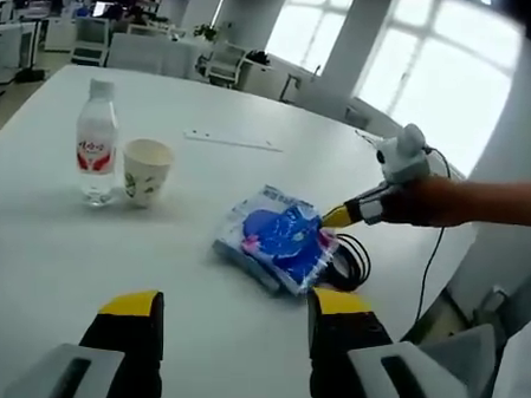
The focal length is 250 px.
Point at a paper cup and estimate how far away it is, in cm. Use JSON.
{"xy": [143, 175], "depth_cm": 31.0}
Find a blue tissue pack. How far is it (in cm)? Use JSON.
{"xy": [272, 236], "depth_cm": 35.1}
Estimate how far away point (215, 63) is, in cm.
315.9
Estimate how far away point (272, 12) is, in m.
4.077
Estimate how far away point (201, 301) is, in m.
0.258
